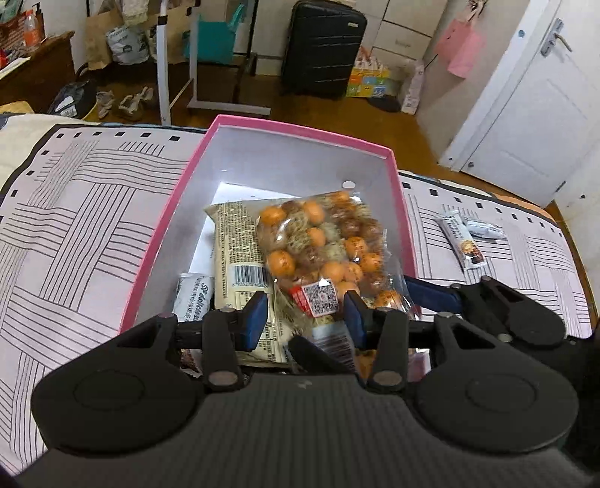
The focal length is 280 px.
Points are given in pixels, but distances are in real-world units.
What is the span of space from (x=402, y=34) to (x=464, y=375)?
70.20 inches

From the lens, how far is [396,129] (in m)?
1.425

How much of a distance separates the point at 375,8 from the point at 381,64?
1.183ft

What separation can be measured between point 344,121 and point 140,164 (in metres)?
1.181

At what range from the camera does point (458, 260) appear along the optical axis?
0.367 m

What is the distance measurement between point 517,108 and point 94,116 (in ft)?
5.887

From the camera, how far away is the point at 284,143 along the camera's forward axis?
0.312 meters

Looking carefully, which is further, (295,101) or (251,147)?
(295,101)

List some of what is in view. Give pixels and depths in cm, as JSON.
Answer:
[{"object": "white packet", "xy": [193, 300], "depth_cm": 23.0}, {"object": "pink box", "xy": [299, 130], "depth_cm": 29.9}, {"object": "striped bed cover", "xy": [75, 225], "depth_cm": 27.4}, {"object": "beige packet", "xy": [236, 240], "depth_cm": 20.8}]

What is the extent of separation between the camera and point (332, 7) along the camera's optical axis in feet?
3.298

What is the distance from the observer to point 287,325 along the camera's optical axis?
165 mm

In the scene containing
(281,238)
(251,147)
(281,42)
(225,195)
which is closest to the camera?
(281,238)

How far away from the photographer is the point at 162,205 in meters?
0.324

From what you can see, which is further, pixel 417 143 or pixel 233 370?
pixel 417 143

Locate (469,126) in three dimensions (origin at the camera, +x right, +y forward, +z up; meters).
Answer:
(0.791, 1.095, 0.499)

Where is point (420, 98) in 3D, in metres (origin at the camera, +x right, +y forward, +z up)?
(0.726, 1.492, 0.824)

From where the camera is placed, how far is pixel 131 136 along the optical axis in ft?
1.275

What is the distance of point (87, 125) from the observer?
1.304 feet
